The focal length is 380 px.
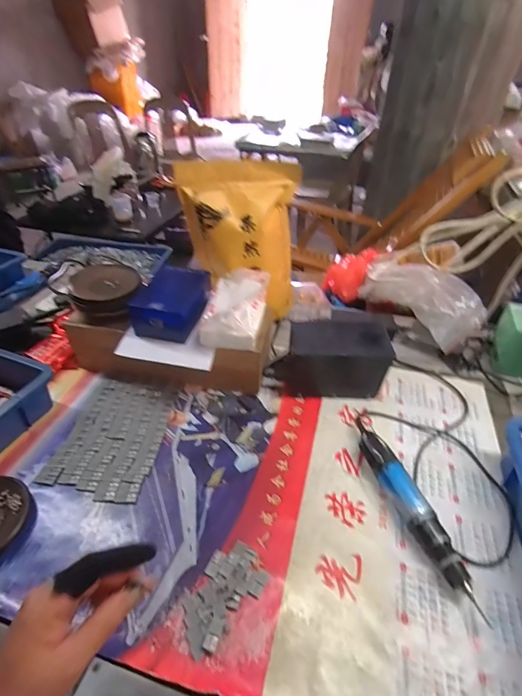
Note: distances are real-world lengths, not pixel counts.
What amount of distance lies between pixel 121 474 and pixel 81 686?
22.9 cm

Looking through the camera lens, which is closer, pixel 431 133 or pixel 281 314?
pixel 281 314

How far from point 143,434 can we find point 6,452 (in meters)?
0.193

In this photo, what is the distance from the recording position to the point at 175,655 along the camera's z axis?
368 mm

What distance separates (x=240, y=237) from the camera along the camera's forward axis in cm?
68.1

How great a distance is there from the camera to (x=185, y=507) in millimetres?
493

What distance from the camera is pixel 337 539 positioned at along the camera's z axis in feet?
1.529

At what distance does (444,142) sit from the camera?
159.0 centimetres

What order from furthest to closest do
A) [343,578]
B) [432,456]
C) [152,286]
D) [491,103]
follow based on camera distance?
1. [491,103]
2. [152,286]
3. [432,456]
4. [343,578]

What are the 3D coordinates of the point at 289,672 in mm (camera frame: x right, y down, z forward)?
(28, 311, 361)

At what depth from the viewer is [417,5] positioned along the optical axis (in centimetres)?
145.8

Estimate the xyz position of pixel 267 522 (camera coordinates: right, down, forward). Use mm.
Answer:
(9, 222, 482)

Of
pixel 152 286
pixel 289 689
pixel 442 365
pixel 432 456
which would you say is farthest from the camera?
pixel 442 365

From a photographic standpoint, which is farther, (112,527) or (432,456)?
(432,456)

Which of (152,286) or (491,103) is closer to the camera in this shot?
(152,286)

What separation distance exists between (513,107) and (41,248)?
2.602 m

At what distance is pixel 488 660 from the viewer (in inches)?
14.86

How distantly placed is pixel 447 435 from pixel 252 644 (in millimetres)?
409

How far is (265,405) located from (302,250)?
4.862ft

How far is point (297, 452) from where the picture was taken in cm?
56.6

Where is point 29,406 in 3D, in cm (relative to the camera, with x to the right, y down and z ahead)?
(-35.2, 8.9, 57.3)

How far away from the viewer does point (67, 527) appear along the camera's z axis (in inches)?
18.30

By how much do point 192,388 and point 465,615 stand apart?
18.97 inches
